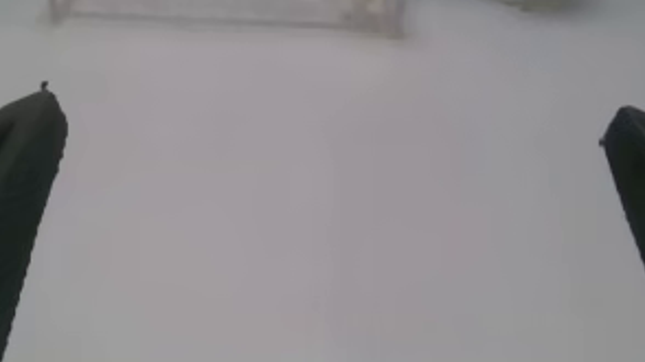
What depth would a depth sensor at the camera report for the spot at (424, 286)?
The depth is 32.4 centimeters.
Estimate, in the real 3D scene, the distance from the spot at (330, 139) to the spot at (411, 209).
6.6 centimeters or so.
Identify the one closer to the camera: the spot at (464, 91) or the spot at (492, 207).
The spot at (492, 207) is the nearer one.
Estimate how far from the lens the spot at (516, 159) is.
That's 39.4 centimeters.
How far from the spot at (516, 159) is the spot at (464, 91)?
I'd say 6.4 centimeters.
Need depth of the spot at (411, 209) from the camera.
Maybe 35.9 centimeters.
i need the depth for the spot at (501, 143)
I'd say 40.3 centimeters.
Give me the range from the camera to the spot at (330, 139).
That's 39.5 centimeters.
